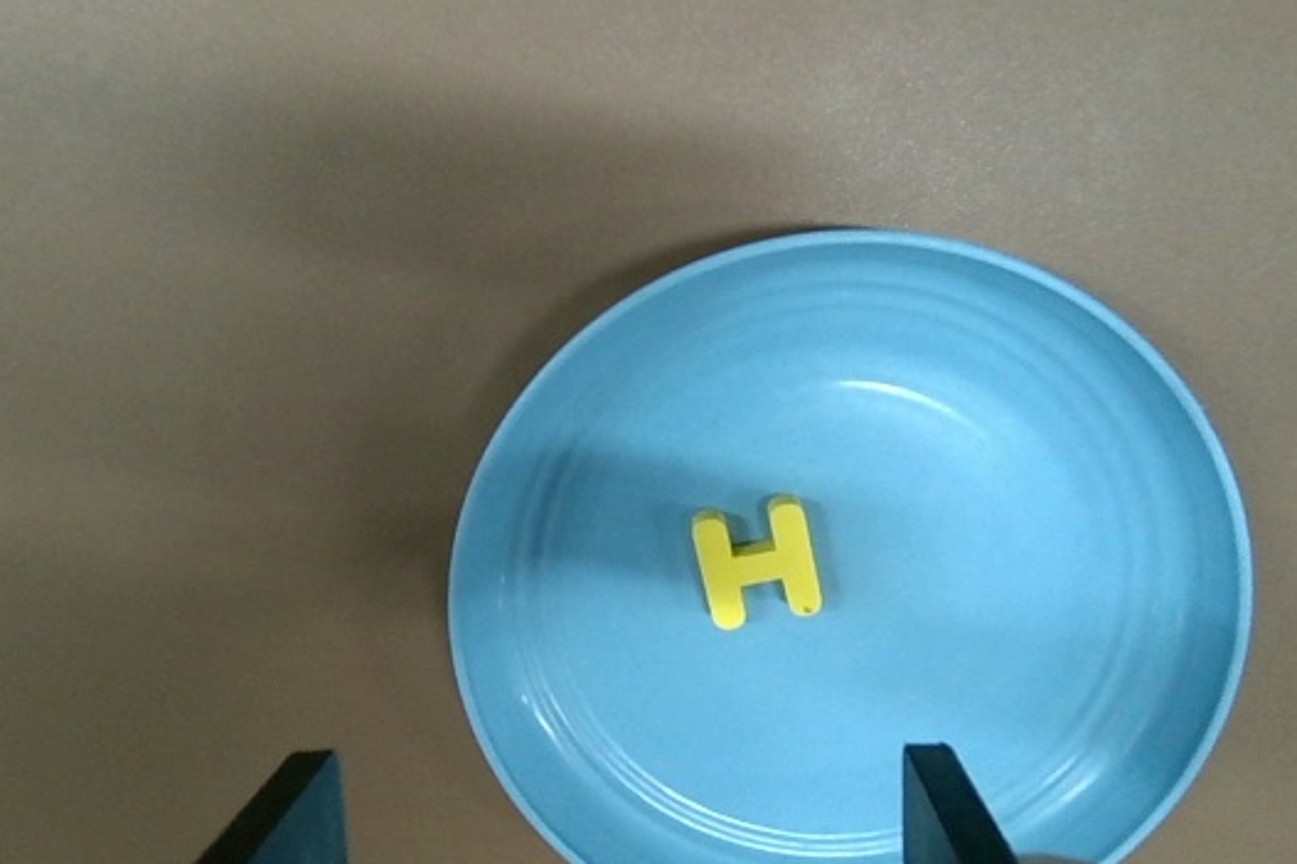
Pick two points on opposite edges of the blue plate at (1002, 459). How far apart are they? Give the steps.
Physical size ~ 19.4 cm
Edges: (486, 752), (1209, 428)
Size in the image = sqrt((1209 - 486)**2 + (752 - 428)**2) = 792 px
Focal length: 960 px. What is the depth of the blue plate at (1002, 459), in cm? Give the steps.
Distance = focal length * physical size / size in the image = 960 * 19.4 / 792 = 23.5 cm
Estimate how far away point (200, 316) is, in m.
0.247
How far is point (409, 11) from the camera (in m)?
0.227
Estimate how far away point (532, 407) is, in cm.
22.5
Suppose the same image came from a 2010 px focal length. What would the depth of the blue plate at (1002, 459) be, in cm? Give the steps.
Distance = focal length * physical size / size in the image = 2010 * 19.4 / 792 = 49.2 cm
